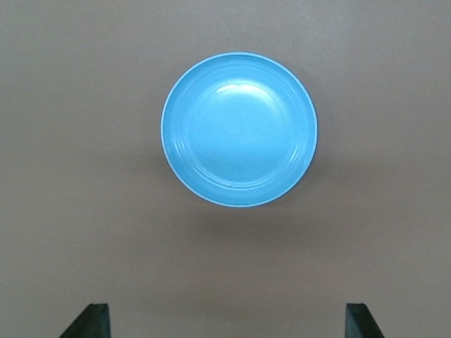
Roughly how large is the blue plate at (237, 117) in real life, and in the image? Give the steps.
Physical size: about 19.6 cm
Edges: (161, 129), (316, 129)
Apparent size = 316 - 161 = 155 px
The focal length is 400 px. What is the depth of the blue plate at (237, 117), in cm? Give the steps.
Depth = focal length * physical size / apparent size = 400 * 19.6 / 155 = 50.6 cm
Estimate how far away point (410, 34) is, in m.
0.499
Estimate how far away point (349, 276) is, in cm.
56.5
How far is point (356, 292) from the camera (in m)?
0.569
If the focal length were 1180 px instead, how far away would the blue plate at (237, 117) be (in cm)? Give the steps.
Depth = focal length * physical size / apparent size = 1180 * 19.6 / 155 = 149.2 cm
